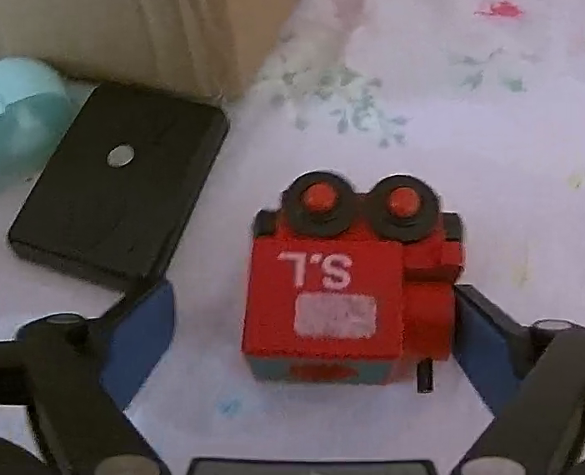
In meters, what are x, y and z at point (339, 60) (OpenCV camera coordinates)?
(0.017, -0.062, 0.212)

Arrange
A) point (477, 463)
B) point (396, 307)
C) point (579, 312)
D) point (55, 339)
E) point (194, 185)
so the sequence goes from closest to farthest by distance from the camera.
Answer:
point (477, 463)
point (55, 339)
point (396, 307)
point (579, 312)
point (194, 185)

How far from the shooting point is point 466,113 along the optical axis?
0.20 meters

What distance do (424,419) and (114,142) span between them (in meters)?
0.12

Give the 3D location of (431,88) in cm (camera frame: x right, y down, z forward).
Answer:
(4.7, -5.0, 20.4)

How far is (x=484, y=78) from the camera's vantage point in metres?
0.21

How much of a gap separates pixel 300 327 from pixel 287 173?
6.7cm

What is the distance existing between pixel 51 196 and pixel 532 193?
0.15 meters

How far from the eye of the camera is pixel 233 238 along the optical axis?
0.18 m

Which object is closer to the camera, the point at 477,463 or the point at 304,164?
the point at 477,463

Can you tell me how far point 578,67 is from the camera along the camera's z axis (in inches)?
8.16

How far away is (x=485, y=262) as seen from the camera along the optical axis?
0.558 ft

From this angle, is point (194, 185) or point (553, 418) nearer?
point (553, 418)

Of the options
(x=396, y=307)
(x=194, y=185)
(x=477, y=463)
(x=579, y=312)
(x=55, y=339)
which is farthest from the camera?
(x=194, y=185)

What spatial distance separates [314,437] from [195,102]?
110 mm

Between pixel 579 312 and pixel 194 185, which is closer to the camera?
pixel 579 312

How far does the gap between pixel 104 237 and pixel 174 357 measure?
0.129ft

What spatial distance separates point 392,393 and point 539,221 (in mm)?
69

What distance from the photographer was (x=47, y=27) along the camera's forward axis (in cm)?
18.6

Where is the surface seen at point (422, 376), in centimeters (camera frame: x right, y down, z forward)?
(3.2, 3.5, 15.2)

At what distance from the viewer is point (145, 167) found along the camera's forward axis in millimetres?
182

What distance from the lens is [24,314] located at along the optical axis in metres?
0.17

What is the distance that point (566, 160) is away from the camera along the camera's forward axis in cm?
18.6
